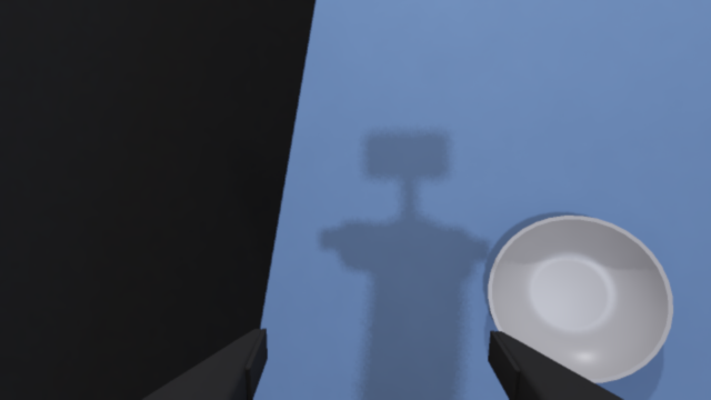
Q1. Quick one: depth of the spot at <339, 87> (cm)? Round it. Just the number.
A1. 42

Q2. Tell me the distance between the spot at <449, 256> and the bowl at <582, 296>. In cm, please. Round it. Just the number.
A2. 11

Q3. Which is farther away in this picture, the spot at <160, 372> or the bowl at <582, 296>?
A3. spot at <160, 372>

Q4. How far does the spot at <410, 167> lie from the point of view of this shot (cm)? Round it. Just the number.
A4. 39

Q5. What's the as-the-crow-flies distance from the spot at <680, 268> to the spot at <684, 356> (cm)? Round it. Just the number.
A5. 7

Q6. Estimate how far from the lens the spot at <680, 268> is. In cm, please. Round it. Just the number.
A6. 31

Q7. For this image, determine the depth of the spot at <449, 256>. In cm, please. Round it. Just the number.
A7. 37

